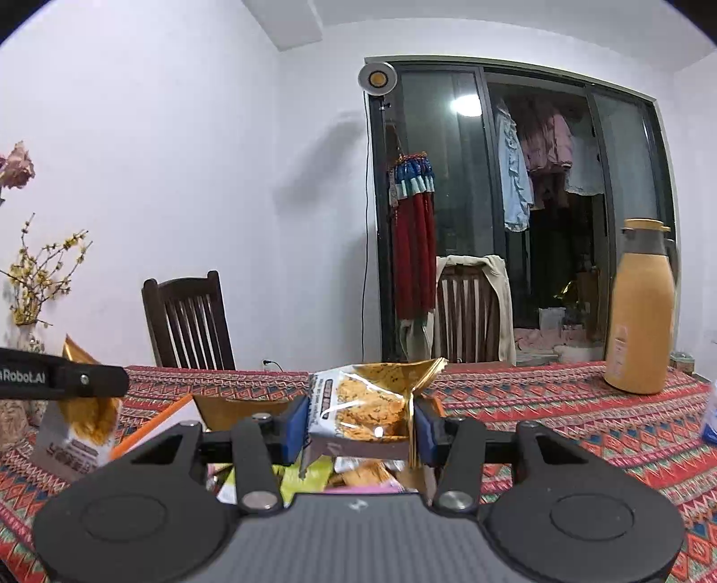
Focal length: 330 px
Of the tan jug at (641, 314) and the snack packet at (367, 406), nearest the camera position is the snack packet.
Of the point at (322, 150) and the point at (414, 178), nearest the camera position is the point at (414, 178).
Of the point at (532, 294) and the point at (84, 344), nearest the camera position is the point at (84, 344).
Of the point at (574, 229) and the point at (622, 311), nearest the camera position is the point at (622, 311).
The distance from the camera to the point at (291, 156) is 184 cm.
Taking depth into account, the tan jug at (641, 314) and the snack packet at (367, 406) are 56 cm apart.
